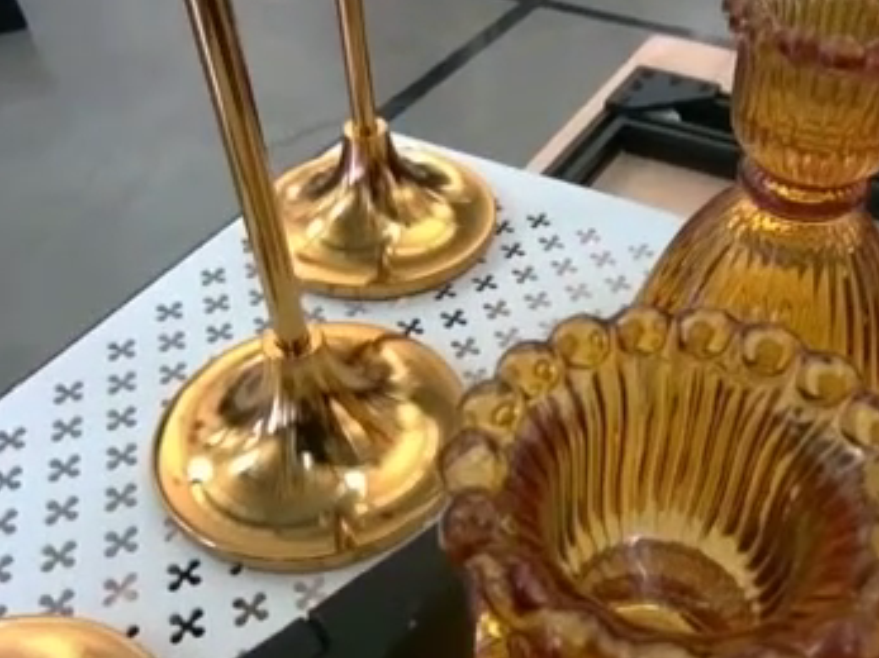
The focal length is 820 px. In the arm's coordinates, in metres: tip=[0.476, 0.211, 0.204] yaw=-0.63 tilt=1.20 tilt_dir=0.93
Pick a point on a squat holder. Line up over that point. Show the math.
Squat holder: at (687, 550)
Spot straight below the gripper: (630, 551)
Error right in the picture ≈ 0.004 m
Error up in the picture ≈ -0.013 m
Picture right, in the arm's axes = (cos(yaw), sin(yaw)) = (cos(-0.63), sin(-0.63)) = (0.808, -0.589)
Picture up, in the arm's axes = (-sin(yaw), cos(yaw)) = (0.589, 0.808)
Move = error right · picture right + error up · picture up = 0.004 · (0.808, -0.589) + (-0.013) · (0.589, 0.808) = (-0.004, -0.013) m
Goal = tip + move = (0.476, 0.211) + (-0.004, -0.013) = (0.472, 0.198) m
Distance to move = √((-0.004)² + (-0.013)²) = 0.014 m
Lined up before moving (within 0.02 m)? 0.014 < 0.02, so yes
